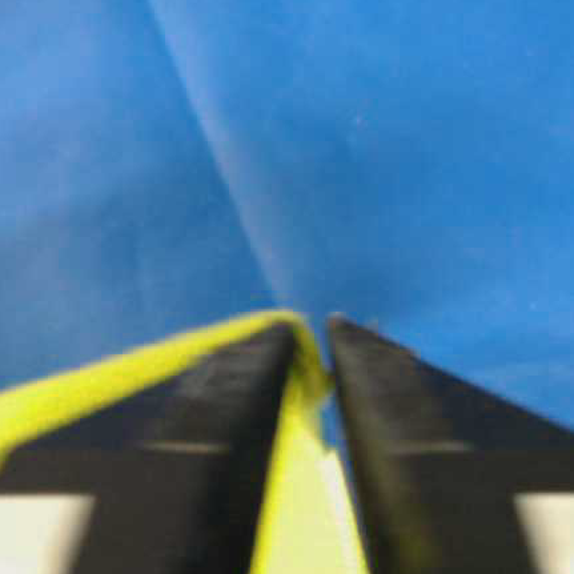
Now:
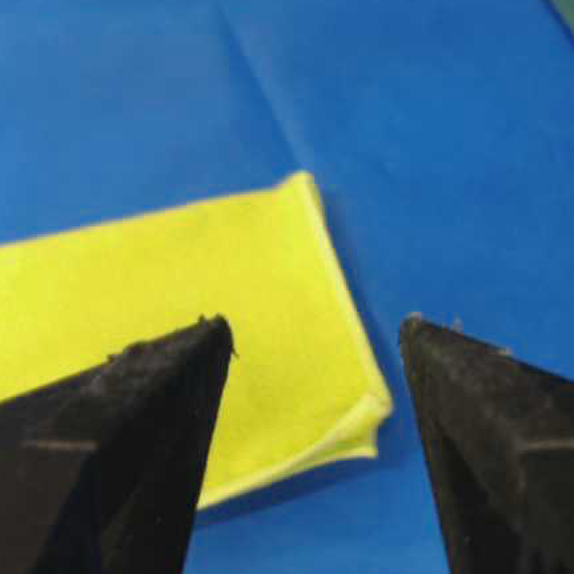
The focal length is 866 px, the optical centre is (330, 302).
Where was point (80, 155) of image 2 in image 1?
out of view
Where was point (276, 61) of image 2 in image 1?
out of view
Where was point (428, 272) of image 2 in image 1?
[422, 335]
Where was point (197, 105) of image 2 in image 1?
[52, 26]
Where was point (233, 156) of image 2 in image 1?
[115, 126]
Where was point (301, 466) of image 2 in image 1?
out of view
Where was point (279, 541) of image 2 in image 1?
out of view
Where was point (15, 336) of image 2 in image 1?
out of view
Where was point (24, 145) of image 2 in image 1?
out of view
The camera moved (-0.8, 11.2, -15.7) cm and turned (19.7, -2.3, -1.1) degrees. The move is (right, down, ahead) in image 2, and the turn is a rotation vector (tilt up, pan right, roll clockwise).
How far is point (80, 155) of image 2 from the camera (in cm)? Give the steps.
Match in image 1: out of view, so can't triangulate
Estimated depth ~ 43.3 cm
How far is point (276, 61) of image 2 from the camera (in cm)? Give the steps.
Match in image 1: out of view, so can't triangulate
Estimated depth ~ 47.3 cm
